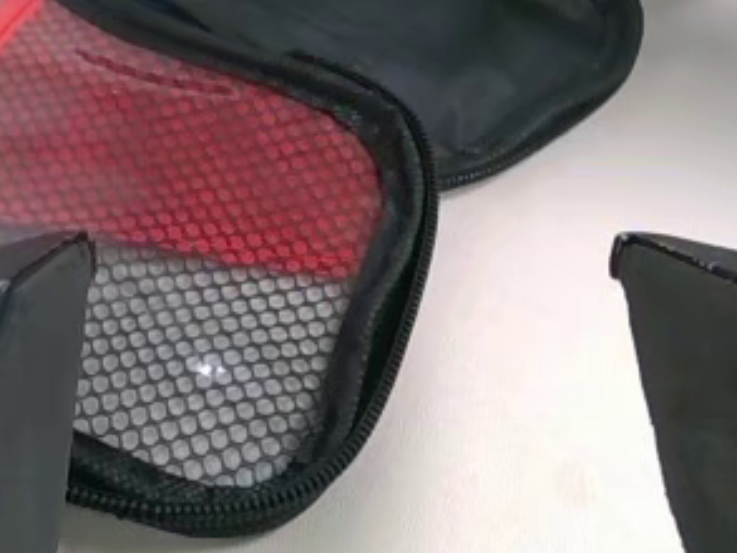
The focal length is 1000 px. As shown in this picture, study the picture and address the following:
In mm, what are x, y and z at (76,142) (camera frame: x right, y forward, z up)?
(-69, 227, 32)

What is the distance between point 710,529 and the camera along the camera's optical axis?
3.53 inches

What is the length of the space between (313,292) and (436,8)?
12.0 centimetres

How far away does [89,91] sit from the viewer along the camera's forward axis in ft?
0.77

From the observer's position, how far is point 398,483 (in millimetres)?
197

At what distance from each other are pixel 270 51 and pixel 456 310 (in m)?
0.09

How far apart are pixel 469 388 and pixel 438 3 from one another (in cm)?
13.2

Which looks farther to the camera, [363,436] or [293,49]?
[293,49]

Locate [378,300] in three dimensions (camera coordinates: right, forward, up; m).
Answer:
(0.002, 0.208, -0.005)

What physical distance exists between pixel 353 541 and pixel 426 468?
2.2 centimetres

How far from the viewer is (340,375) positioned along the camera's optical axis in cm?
19.6

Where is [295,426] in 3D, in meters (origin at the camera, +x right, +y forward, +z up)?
(-0.014, 0.190, -0.028)

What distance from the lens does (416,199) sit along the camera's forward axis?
224 mm

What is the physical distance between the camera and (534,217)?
0.826ft

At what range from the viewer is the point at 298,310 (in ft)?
0.68

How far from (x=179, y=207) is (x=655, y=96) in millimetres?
148

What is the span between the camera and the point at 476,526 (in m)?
0.19

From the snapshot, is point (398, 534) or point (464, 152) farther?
point (464, 152)

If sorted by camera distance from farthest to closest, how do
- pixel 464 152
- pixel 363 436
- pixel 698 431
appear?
pixel 464 152 > pixel 363 436 > pixel 698 431

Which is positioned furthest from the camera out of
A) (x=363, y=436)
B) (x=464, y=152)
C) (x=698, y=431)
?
(x=464, y=152)

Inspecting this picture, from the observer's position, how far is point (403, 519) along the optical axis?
0.19m

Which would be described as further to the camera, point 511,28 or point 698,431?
point 511,28

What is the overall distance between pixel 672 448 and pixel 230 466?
10.1cm
